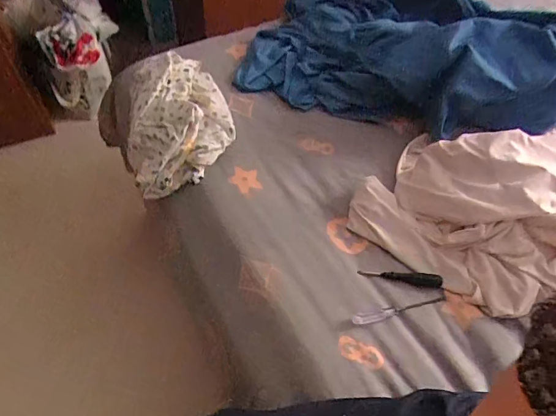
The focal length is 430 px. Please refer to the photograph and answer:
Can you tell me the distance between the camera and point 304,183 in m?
0.643

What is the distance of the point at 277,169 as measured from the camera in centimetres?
64.9

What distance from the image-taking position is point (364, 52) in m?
0.707

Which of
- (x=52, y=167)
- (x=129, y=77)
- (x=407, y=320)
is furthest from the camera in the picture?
(x=52, y=167)

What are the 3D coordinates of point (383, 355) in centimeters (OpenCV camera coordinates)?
(12.1, 16.8, 49.1)

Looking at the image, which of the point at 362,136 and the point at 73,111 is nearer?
the point at 362,136

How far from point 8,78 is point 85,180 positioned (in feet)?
1.464

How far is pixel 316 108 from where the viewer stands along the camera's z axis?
736mm

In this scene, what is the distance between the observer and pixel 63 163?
4.858 ft

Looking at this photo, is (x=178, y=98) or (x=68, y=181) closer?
(x=178, y=98)

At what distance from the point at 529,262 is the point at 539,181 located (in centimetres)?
10.6

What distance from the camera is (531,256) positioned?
52.1 cm

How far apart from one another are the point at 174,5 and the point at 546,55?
1.135 meters

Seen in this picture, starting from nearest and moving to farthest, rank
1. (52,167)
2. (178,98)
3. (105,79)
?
(178,98), (105,79), (52,167)

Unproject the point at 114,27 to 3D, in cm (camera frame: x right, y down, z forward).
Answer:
(-50.4, -55.6, 132.6)

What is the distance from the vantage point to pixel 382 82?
0.756 m

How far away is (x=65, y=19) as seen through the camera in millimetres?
1231

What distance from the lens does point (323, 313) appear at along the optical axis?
524 millimetres

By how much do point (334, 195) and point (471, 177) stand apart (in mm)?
185

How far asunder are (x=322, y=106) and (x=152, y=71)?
0.939 ft

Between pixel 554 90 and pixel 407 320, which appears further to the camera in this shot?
pixel 554 90

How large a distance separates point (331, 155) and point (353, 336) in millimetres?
291

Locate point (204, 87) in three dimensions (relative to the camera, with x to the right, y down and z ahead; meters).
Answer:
(-0.121, -0.199, 0.707)
